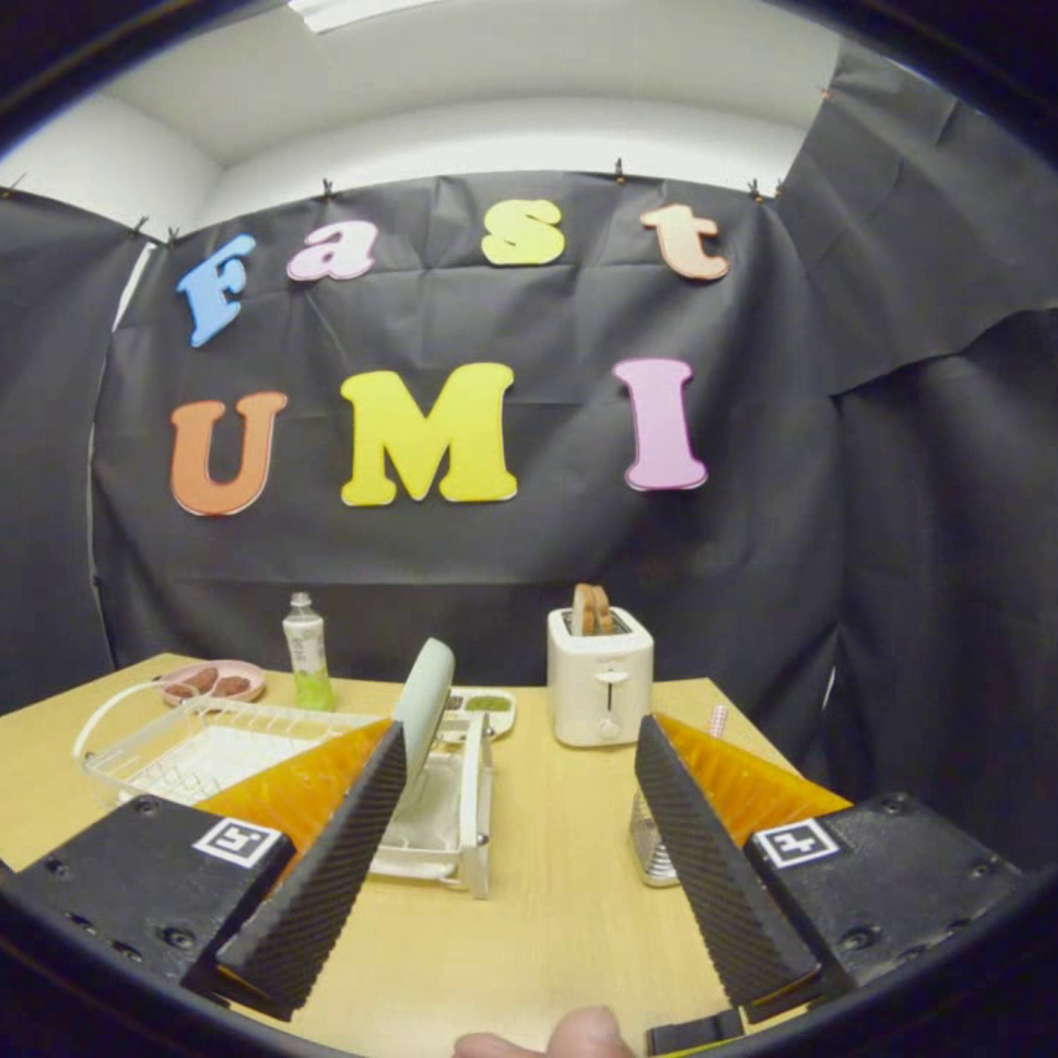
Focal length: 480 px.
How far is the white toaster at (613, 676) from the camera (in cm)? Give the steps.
Actual size ≈ 12.5 cm
Edge pixels: (548, 678), (651, 675)
Size in pixels = √((651 - 548)² + (678 - 675)²) = 103 px
Depth = focal length × actual size / size in pixels = 480 × 12.5 / 103 = 58.3 cm
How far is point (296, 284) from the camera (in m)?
0.815
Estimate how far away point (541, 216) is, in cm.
82.6
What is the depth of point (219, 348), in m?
0.815
